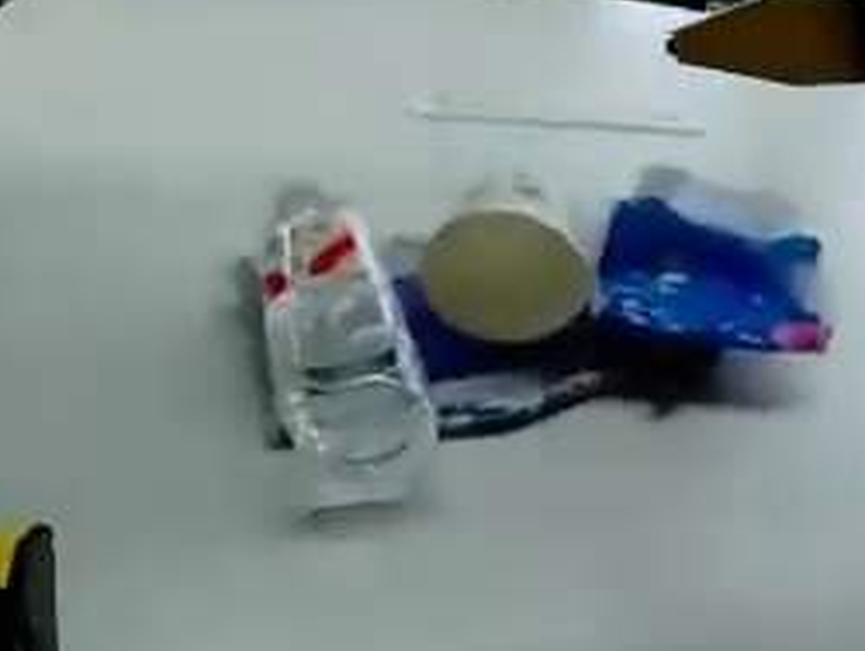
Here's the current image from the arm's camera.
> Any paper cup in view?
yes
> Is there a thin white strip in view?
yes
